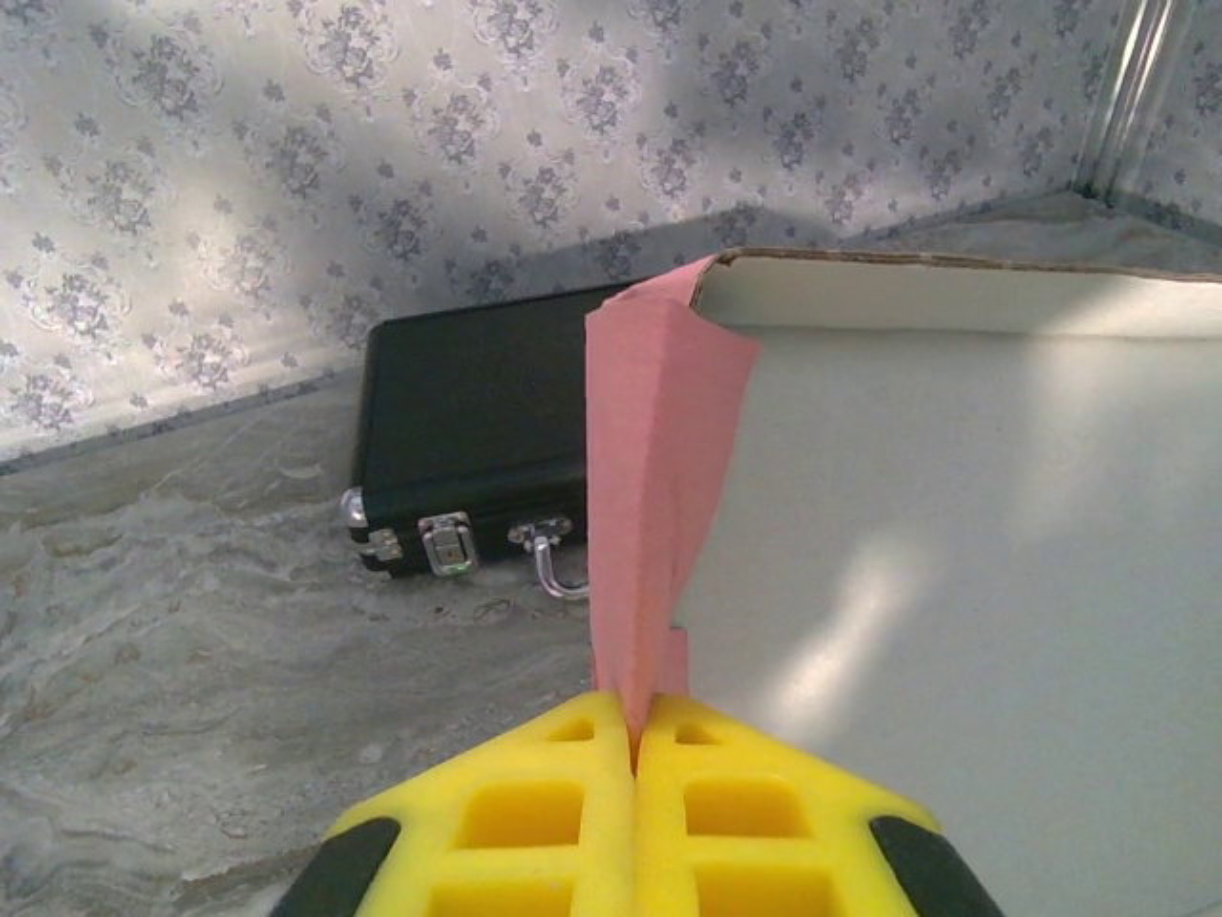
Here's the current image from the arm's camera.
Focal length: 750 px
position of the silver latch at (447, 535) wrt camera, x right, y up, z backward, units inches?

(-3.6, -1.6, -15.6)

